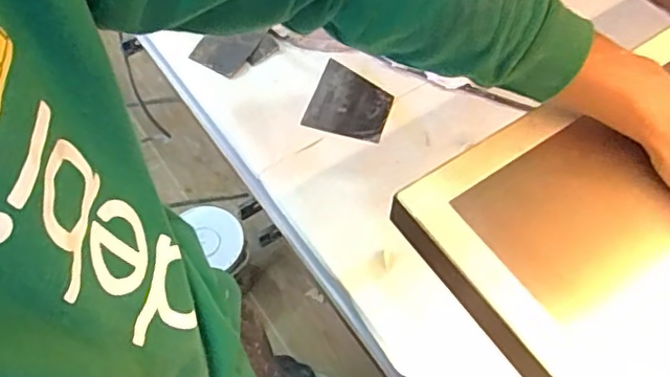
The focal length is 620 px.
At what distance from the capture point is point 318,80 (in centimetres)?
79.2

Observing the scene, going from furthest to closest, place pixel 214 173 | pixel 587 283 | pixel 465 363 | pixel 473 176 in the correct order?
pixel 214 173 → pixel 465 363 → pixel 473 176 → pixel 587 283

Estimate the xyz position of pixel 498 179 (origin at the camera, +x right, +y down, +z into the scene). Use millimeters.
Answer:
(115, -6, 436)

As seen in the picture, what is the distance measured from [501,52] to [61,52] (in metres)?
0.266

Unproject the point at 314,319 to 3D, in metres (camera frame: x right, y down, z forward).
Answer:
(-0.048, 0.309, 1.460)

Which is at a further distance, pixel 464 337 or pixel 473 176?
pixel 464 337

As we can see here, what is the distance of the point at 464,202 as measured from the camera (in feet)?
1.408

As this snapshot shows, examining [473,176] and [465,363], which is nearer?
[473,176]

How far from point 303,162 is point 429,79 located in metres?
0.200

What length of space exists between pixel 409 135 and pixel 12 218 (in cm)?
55.1

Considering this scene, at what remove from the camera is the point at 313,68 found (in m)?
0.803

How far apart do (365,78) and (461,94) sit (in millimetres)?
122

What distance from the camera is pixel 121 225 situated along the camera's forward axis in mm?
340

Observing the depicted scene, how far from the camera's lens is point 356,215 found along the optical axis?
26.99 inches

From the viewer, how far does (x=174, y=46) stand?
0.800 m

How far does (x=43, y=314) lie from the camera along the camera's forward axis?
27.5 centimetres

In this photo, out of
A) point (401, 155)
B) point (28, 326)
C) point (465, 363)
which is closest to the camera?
point (28, 326)

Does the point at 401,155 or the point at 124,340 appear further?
the point at 401,155

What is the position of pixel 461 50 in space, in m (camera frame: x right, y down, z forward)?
(0.083, -0.090, 0.406)

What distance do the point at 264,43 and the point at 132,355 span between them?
55.2 centimetres

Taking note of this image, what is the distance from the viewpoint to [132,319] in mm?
345

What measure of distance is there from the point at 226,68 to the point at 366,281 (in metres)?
0.338

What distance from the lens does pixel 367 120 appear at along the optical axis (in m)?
0.758
